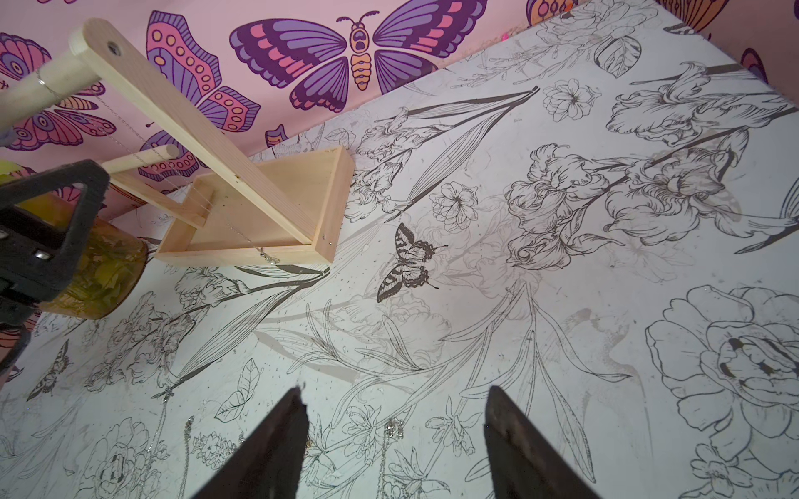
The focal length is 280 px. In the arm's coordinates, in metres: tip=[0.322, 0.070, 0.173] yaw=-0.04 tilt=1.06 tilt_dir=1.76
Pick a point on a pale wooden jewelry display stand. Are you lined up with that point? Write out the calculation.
Pale wooden jewelry display stand: at (281, 198)
Where the gripper would land if lowered straight down: (470, 420)
Error right in the image: about -0.151 m
Error up in the image: about 0.181 m
Image right, in the arm's axes = (cos(yaw), sin(yaw)) = (cos(-0.04), sin(-0.04)) = (0.999, -0.040)
Image up, in the arm's axes = (-sin(yaw), cos(yaw)) = (0.040, 0.999)
Move = error right * image right + error up * image up = -0.151 * (0.999, -0.040) + 0.181 * (0.040, 0.999) = (-0.144, 0.187) m
New position = tip + move = (0.322, 0.070) + (-0.144, 0.187) = (0.178, 0.257) m
Distance to move = sqrt((-0.144)^2 + 0.187^2) = 0.236 m
Lined up (within 0.02 m)? 0.236 >= 0.02, so no
